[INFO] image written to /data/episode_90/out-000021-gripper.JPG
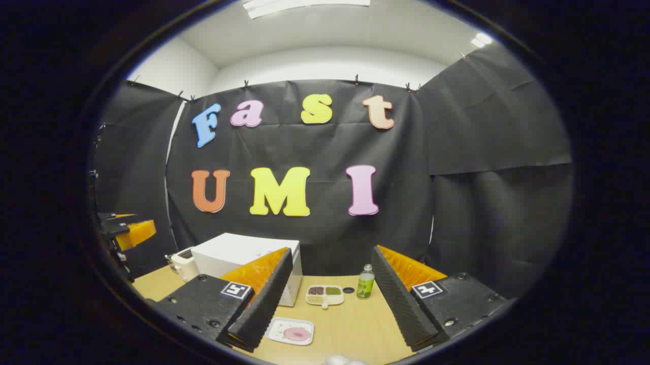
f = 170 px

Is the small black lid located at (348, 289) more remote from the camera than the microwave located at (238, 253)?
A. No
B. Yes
B
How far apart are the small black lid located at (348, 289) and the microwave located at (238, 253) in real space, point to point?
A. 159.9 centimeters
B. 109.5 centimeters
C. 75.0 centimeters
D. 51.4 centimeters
D
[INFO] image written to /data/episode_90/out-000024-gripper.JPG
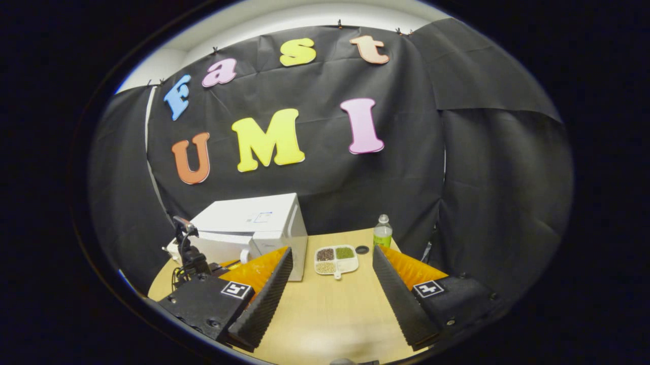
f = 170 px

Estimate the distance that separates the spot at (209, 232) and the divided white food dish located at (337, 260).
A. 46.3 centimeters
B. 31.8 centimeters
A
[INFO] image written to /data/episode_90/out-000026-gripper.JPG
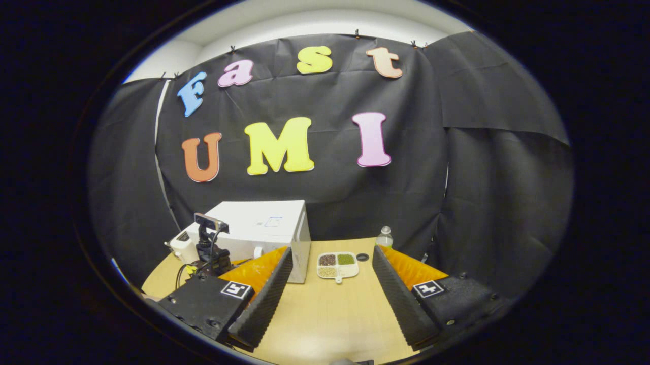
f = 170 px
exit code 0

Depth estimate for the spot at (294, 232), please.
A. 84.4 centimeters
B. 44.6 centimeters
B
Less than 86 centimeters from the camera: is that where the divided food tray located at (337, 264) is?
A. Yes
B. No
A
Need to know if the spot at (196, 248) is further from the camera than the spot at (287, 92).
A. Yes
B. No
B
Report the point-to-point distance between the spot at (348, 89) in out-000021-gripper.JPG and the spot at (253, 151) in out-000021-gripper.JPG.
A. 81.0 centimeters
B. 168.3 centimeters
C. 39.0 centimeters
A
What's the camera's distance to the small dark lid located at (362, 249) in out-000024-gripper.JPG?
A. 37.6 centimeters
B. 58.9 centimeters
B
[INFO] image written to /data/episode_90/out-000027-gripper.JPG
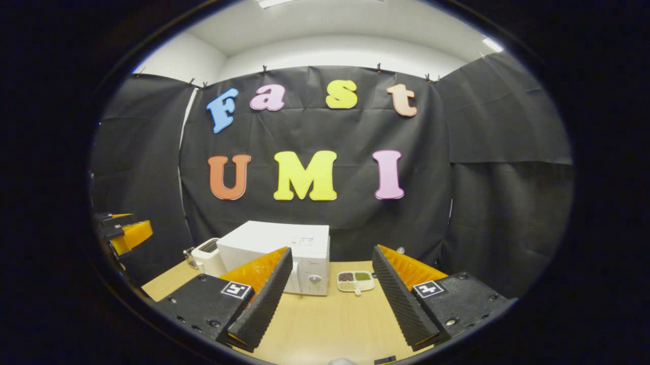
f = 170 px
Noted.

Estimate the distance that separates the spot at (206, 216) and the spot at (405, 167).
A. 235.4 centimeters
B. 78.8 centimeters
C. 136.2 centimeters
C
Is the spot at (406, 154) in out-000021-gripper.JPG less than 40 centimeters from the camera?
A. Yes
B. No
B
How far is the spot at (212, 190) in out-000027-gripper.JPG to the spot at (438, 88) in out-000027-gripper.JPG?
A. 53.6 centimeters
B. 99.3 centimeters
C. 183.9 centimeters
C
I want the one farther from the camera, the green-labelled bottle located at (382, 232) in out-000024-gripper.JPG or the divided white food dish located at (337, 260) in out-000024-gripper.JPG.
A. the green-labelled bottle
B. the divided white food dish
B
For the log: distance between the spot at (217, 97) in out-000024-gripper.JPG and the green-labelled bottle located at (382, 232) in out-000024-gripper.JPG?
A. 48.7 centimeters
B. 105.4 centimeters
B
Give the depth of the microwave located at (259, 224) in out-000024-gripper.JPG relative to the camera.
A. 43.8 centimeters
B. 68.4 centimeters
A
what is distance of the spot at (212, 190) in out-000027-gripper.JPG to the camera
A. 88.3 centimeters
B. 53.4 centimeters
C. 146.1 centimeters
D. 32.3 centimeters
A
